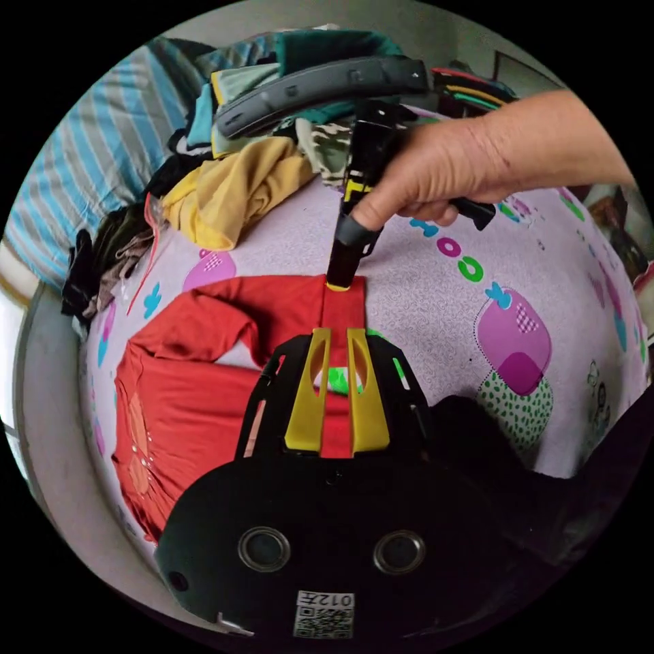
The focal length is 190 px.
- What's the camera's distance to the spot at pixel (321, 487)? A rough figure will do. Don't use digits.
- four centimetres
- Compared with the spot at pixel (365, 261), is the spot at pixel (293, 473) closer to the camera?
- yes
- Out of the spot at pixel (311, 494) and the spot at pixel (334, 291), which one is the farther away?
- the spot at pixel (334, 291)
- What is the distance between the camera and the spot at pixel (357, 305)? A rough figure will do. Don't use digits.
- twenty-one centimetres
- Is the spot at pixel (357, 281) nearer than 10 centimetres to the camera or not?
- no
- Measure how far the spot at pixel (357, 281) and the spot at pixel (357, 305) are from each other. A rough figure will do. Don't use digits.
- three centimetres
